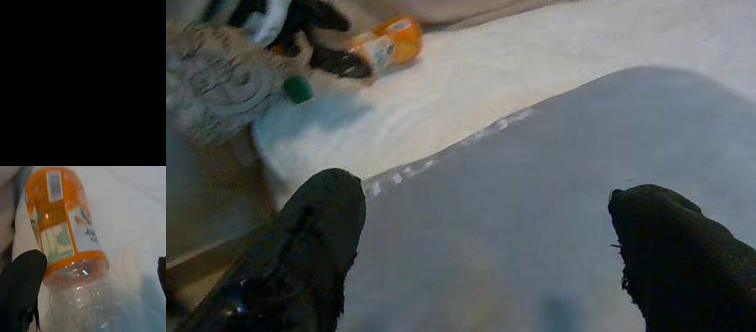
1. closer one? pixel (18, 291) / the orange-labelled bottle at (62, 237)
pixel (18, 291)
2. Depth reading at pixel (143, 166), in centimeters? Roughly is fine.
20
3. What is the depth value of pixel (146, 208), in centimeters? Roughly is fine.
18
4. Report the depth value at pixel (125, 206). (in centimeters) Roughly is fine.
18
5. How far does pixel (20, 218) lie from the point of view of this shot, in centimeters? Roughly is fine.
22
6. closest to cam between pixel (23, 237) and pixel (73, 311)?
pixel (73, 311)
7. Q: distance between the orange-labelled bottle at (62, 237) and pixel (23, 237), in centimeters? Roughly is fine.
10
